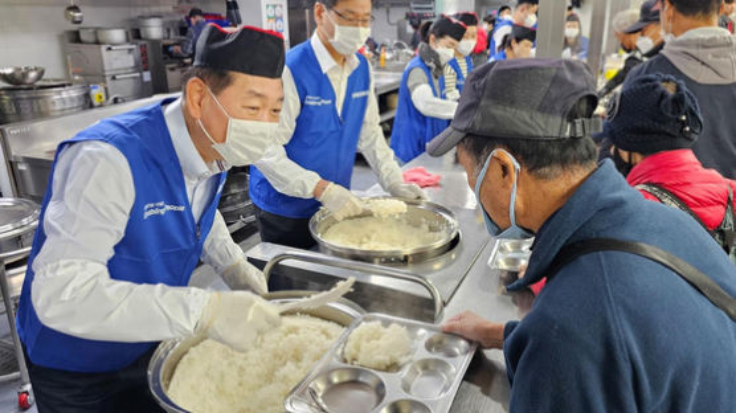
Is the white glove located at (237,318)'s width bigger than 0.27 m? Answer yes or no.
No.
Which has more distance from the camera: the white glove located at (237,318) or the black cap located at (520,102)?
white glove
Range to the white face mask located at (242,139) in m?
1.35
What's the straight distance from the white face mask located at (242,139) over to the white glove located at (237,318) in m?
0.37
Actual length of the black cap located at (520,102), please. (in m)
0.28
